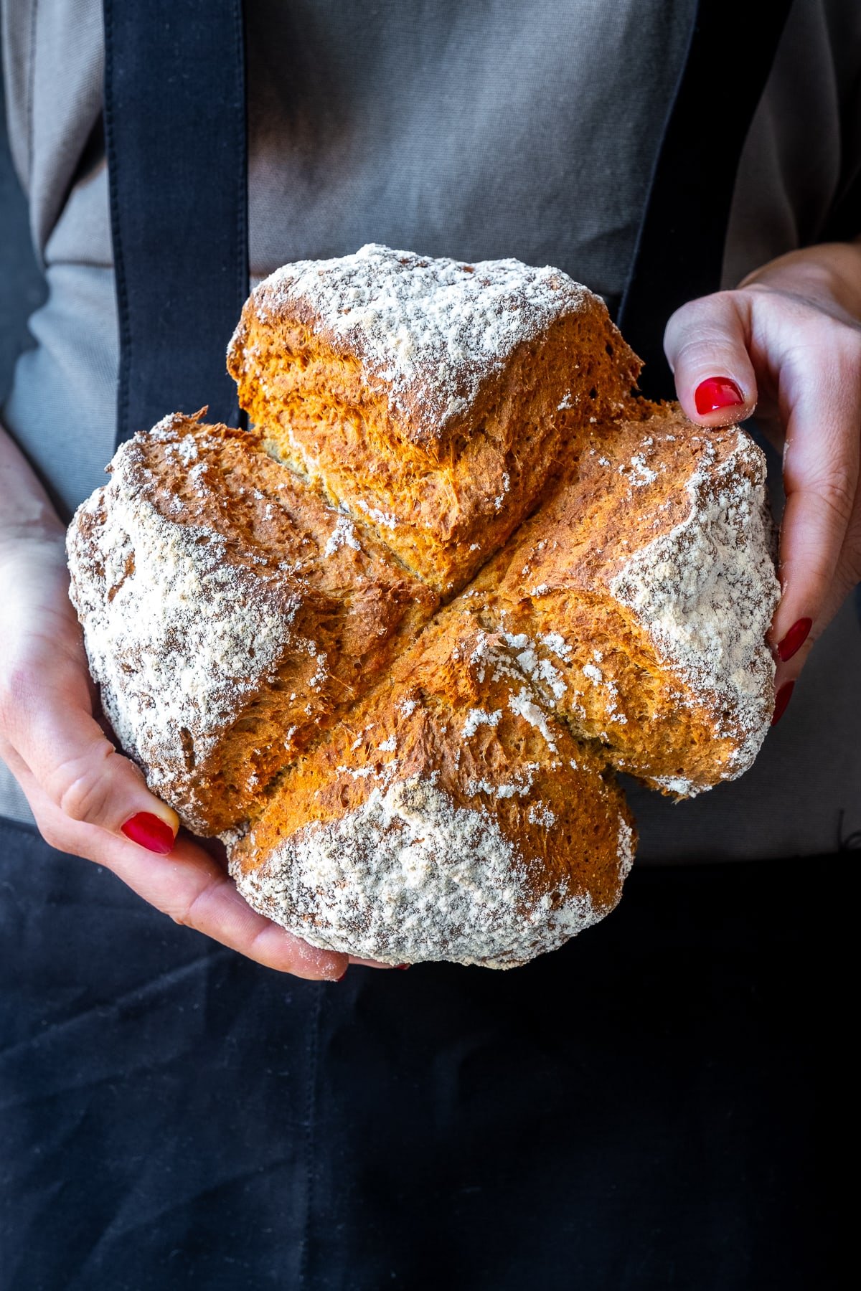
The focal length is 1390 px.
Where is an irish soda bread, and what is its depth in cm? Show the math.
Position in the image: (430, 608)
Edge pixels: (430, 262), (430, 954)
Size in pixels = 954 - 262 = 692 px
True size ~ 17.5 cm
Distance = focal length * true size / size in pixels = 1390 * 17.5 / 692 = 35.2 cm
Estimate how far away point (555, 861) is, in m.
0.347
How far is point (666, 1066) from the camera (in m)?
0.436
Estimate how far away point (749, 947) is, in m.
0.437
